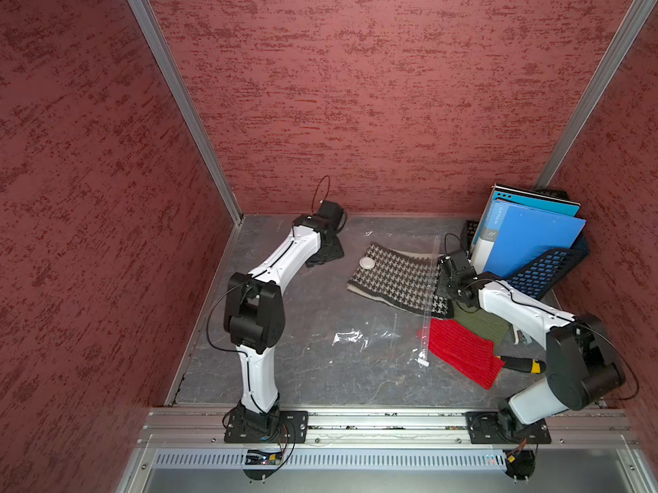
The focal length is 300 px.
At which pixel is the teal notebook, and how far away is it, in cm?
(515, 194), 87.8 cm
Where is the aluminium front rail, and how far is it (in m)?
(330, 428), 0.765 m
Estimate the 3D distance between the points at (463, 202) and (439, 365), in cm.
64.7
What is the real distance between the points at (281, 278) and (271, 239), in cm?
65.3
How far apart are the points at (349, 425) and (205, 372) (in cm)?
43.0
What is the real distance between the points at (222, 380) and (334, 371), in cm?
31.1
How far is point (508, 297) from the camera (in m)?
0.579
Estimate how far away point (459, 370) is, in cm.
84.0
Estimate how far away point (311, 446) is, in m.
0.734
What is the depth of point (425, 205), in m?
1.217
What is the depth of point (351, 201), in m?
1.206
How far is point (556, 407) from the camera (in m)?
0.529
